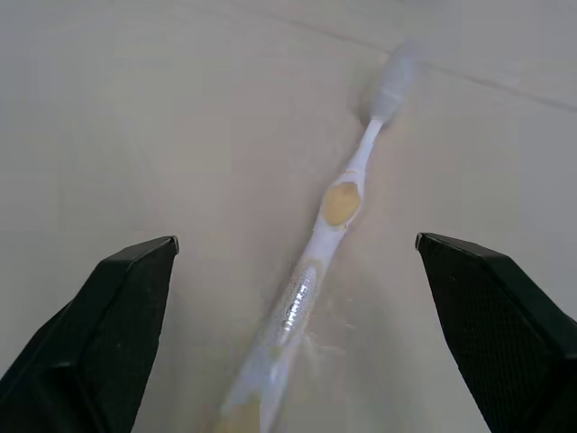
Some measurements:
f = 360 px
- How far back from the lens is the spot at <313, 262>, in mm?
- 133mm
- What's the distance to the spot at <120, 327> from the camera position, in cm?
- 6.5cm
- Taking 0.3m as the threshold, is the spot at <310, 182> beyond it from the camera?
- no
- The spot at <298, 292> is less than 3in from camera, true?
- no
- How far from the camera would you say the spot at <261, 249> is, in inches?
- 5.5in
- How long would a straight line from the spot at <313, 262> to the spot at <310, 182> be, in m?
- 0.041m
